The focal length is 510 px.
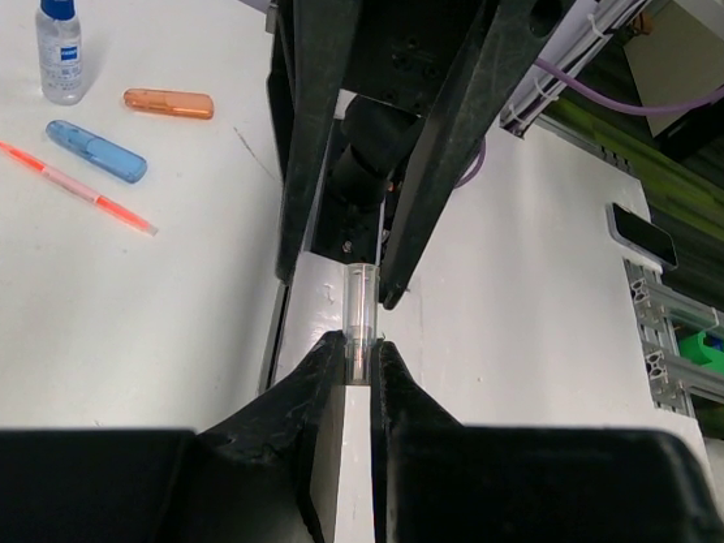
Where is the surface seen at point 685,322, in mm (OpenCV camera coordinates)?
(512, 80, 784)

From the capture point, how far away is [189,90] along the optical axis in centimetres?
56.1

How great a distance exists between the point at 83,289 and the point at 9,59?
0.243 metres

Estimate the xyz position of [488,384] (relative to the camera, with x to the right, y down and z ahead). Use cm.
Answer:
(14.0, 12.4, 55.2)

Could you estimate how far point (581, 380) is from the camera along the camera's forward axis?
62.0 cm

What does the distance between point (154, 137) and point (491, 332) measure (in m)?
0.416

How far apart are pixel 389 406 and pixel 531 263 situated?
0.633 m

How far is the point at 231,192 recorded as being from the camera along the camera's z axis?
0.521 metres

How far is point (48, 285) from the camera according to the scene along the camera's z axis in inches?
15.86

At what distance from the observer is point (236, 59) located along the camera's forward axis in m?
0.616

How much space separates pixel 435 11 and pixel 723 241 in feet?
11.581

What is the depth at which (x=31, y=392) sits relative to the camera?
0.363 meters

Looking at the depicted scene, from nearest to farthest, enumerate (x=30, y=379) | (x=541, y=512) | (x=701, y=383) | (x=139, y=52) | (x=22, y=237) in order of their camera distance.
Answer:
1. (x=541, y=512)
2. (x=30, y=379)
3. (x=22, y=237)
4. (x=139, y=52)
5. (x=701, y=383)

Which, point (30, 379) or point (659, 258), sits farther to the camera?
point (659, 258)

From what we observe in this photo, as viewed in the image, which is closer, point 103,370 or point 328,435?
point 328,435

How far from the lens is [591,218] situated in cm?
80.2

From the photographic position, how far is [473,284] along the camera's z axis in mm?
613

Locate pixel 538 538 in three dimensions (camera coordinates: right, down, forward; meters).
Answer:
(0.010, 0.016, 0.029)

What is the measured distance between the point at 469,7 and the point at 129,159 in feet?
1.330

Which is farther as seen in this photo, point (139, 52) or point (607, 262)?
point (607, 262)

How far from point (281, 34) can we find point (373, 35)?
28mm

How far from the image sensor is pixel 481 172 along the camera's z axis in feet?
2.382

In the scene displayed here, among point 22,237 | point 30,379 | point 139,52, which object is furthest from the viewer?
point 139,52
